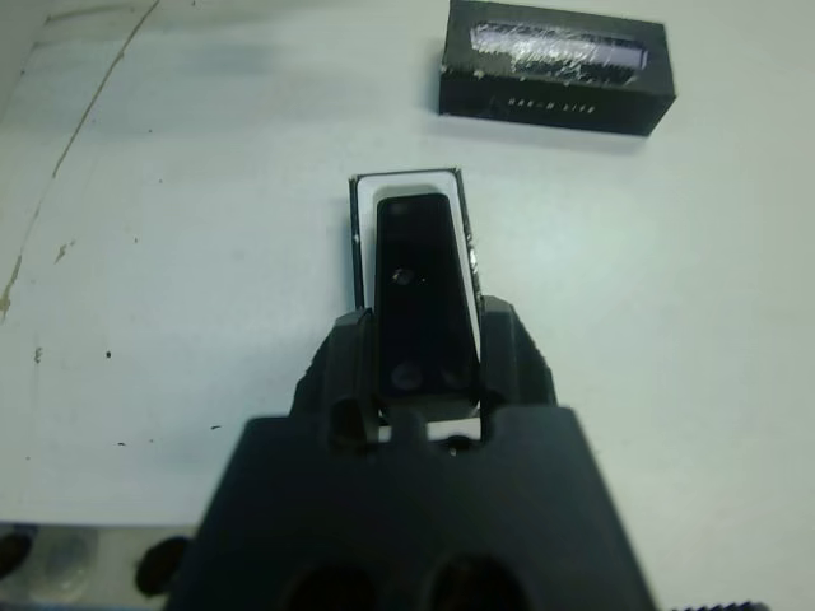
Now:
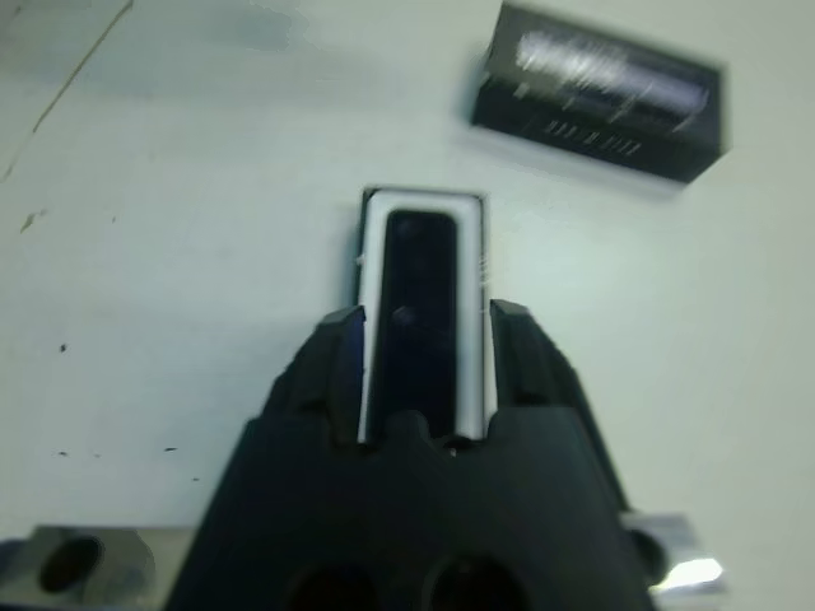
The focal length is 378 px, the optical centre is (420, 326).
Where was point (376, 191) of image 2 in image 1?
[361, 177]
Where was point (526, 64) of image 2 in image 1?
[480, 47]
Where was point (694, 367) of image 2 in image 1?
[671, 299]
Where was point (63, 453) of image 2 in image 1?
[120, 444]
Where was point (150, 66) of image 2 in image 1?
[148, 105]
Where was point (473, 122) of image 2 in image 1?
[439, 112]
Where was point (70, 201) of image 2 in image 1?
[95, 231]
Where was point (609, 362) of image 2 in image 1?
[591, 304]
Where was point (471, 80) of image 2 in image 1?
[432, 76]
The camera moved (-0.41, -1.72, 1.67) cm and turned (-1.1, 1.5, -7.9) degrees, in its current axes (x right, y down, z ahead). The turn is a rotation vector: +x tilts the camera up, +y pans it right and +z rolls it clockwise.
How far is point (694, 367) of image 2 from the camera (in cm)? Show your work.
Same point in image 1: (671, 299)
Lens distortion: small
With the camera's turn undone = (671, 299) rotated by (1.1, -1.5, 7.9) degrees = (659, 326)
Parallax in y = 326 - 367 = -41 px
Pixels from centre = 326 - 326 = 0 px
Depth = (focal length × move down - pixels from centre × move ahead) / parallax = (378 × (-1.72) - 0 × 1.67) / (-41) = (-650.16 - 0) / (-41) = -650.16 / (-41) = 15.9 cm
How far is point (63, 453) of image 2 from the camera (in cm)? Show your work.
Same point in image 1: (120, 444)
Lens distortion: too large to triangulate
Depth ≈ 12.7 cm
